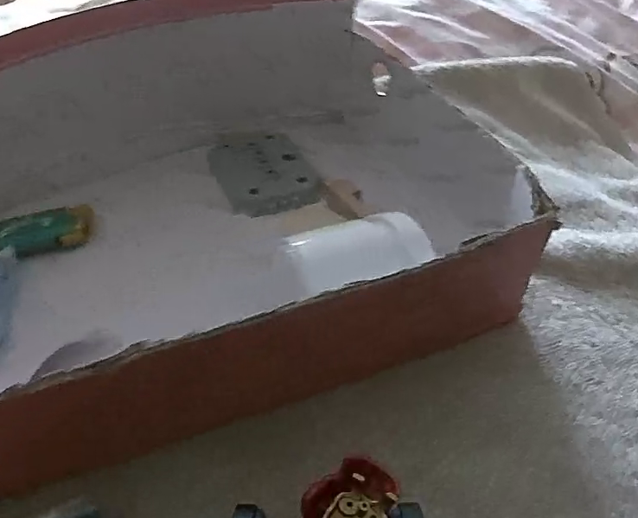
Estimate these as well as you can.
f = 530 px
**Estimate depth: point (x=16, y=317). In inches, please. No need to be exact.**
7 in

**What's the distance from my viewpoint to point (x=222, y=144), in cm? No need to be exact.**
28 cm

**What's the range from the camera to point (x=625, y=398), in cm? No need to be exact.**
17 cm

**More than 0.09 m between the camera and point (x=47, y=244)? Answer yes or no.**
yes

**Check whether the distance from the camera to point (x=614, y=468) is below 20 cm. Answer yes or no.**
yes

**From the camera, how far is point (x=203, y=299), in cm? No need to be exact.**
20 cm

